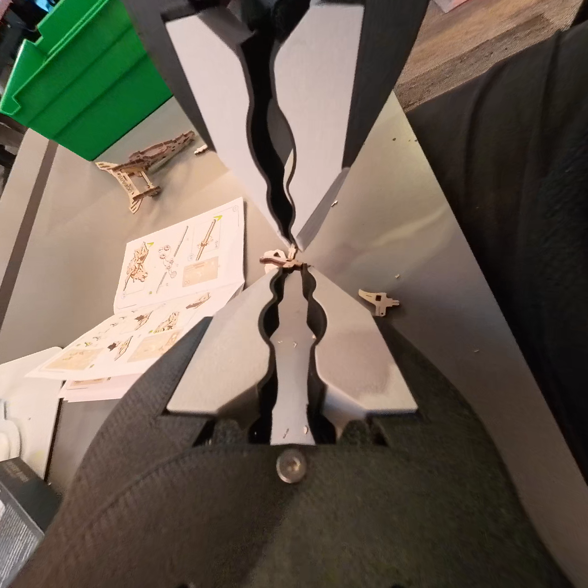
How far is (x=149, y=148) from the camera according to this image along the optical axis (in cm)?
27.9

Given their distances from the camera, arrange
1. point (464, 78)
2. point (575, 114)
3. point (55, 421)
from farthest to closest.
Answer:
point (464, 78), point (55, 421), point (575, 114)

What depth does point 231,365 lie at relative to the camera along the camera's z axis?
0.07 meters

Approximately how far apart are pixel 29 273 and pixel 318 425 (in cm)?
48.8

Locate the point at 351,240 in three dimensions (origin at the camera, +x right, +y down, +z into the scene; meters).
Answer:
(0.043, -0.040, 0.184)

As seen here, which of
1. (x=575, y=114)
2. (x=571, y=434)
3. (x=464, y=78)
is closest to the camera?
(x=571, y=434)

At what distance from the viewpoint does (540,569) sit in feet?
0.13

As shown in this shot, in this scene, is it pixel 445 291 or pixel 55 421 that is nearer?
pixel 445 291

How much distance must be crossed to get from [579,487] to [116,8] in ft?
1.79

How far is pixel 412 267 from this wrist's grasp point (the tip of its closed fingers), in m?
0.08

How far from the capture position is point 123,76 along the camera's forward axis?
0.33 metres

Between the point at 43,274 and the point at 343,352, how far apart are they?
471 mm

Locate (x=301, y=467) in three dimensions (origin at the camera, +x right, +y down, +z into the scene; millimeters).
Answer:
(2, 35, 50)

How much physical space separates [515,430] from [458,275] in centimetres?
8.3

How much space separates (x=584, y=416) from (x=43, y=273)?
558 mm

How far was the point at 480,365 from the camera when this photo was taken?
132mm

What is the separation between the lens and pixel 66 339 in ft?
0.94

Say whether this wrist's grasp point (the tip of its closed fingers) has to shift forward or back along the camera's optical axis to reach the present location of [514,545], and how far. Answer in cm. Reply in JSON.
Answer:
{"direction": "back", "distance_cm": 10.9}

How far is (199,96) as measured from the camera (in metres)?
0.09

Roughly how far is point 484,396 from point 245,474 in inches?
5.34

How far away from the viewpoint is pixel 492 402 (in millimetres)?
126

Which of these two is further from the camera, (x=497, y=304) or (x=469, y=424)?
(x=497, y=304)

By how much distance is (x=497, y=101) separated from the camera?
0.563 ft

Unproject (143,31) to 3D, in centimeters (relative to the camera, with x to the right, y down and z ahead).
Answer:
(-5.0, -8.7, 8.2)

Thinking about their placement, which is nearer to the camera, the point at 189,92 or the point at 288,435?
the point at 189,92

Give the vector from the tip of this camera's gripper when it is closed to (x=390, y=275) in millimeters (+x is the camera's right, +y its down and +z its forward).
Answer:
(64, 3, 13)

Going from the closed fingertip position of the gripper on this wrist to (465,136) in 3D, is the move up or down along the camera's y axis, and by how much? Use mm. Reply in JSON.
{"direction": "up", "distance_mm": 96}
